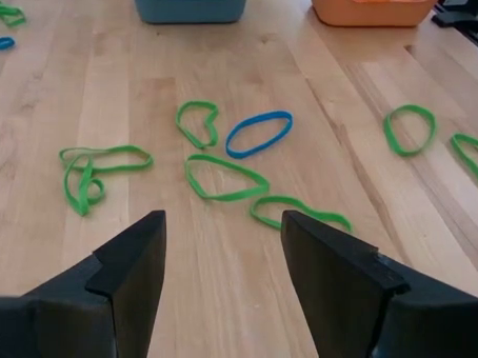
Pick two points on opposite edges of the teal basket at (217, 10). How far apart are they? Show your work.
Physical size ≈ 13.6 cm
Edge pixels: (135, 1), (245, 1)
Size in pixels = 245 - 135 = 110 px
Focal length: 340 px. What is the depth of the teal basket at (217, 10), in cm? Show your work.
Distance from the camera = focal length * physical size / size in pixels = 340 * 13.6 / 110 = 42.0 cm
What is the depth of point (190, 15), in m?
0.425
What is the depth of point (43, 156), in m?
0.293
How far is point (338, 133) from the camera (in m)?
0.312
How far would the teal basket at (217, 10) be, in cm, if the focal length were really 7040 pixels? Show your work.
Distance from the camera = focal length * physical size / size in pixels = 7040 * 13.6 / 110 = 870.4 cm
